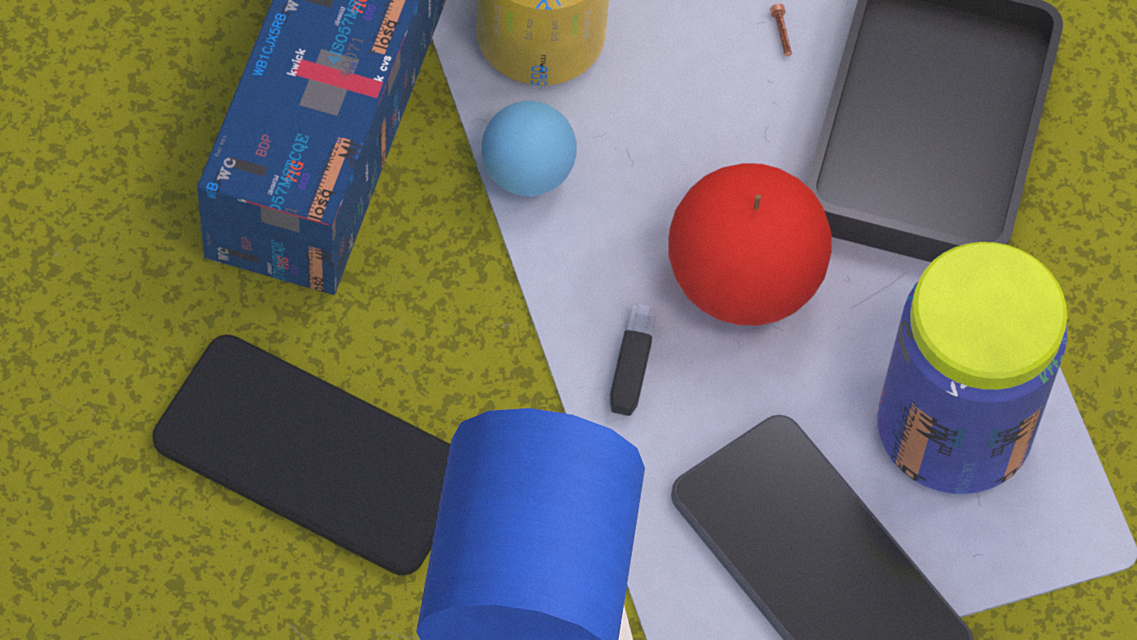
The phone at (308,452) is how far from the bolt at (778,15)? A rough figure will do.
0.3 metres
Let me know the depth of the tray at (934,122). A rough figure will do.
1.8 metres
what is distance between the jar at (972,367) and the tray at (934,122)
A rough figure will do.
0.2 metres
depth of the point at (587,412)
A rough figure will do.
1.7 metres
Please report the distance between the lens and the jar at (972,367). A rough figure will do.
1.6 metres
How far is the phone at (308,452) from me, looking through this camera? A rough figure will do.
1.7 metres
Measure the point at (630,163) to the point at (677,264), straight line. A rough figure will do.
0.1 metres
